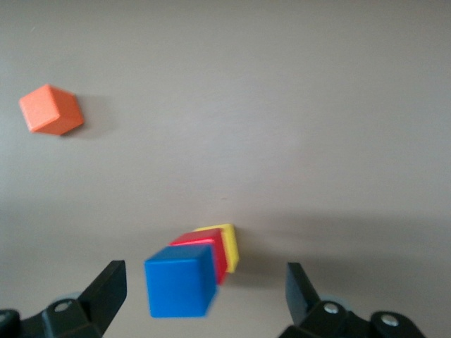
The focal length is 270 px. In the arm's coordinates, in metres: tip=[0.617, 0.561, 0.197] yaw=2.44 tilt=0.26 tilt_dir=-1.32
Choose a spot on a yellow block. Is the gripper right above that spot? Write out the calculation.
Yellow block: pixel (227, 232)
Going straight down, the gripper lands at: (250, 219)
Gap right in the image ≈ -0.027 m
Gap up in the image ≈ -0.015 m
Image right, in the arm's axes = (cos(yaw), sin(yaw)) = (cos(2.44), sin(2.44)) = (-0.764, 0.645)
Image up, in the arm's axes = (-sin(yaw), cos(yaw)) = (-0.645, -0.764)
Move = gap right * image right + gap up * image up = -0.027 * (-0.764, 0.645) + (-0.015) * (-0.645, -0.764) = (0.030, -0.006) m
Target = tip + move = (0.617, 0.561) + (0.030, -0.006) = (0.647, 0.555) m
Length of the move = sqrt(0.030^2 + (-0.006)^2) = 0.031 m
Lined up (within 0.02 m)? 0.031 >= 0.02, so no
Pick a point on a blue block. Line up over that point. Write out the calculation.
Blue block: pixel (180, 278)
Going straight down, the gripper lands at: (250, 219)
Gap right in the image ≈ -0.038 m
Gap up in the image ≈ -0.026 m
Image right, in the arm's axes = (cos(yaw), sin(yaw)) = (cos(2.44), sin(2.44)) = (-0.764, 0.645)
Image up, in the arm's axes = (-sin(yaw), cos(yaw)) = (-0.645, -0.764)
Move = gap right * image right + gap up * image up = -0.038 * (-0.764, 0.645) + (-0.026) * (-0.645, -0.764) = (0.046, -0.005) m
Target = tip + move = (0.617, 0.561) + (0.046, -0.005) = (0.663, 0.556) m
Length of the move = sqrt(0.046^2 + (-0.005)^2) = 0.046 m
Already lined up (within 0.02 m)? 0.046 >= 0.02, so no
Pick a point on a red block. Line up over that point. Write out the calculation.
Red block: pixel (212, 236)
Going straight down, the gripper lands at: (250, 219)
Gap right in the image ≈ -0.028 m
Gap up in the image ≈ -0.004 m
Image right, in the arm's axes = (cos(yaw), sin(yaw)) = (cos(2.44), sin(2.44)) = (-0.764, 0.645)
Image up, in the arm's axes = (-sin(yaw), cos(yaw)) = (-0.645, -0.764)
Move = gap right * image right + gap up * image up = -0.028 * (-0.764, 0.645) + (-0.004) * (-0.645, -0.764) = (0.024, -0.015) m
Target = tip + move = (0.617, 0.561) + (0.024, -0.015) = (0.641, 0.546) m
Length of the move = sqrt(0.024^2 + (-0.015)^2) = 0.028 m
Already lined up (within 0.02 m)? 0.028 >= 0.02, so no
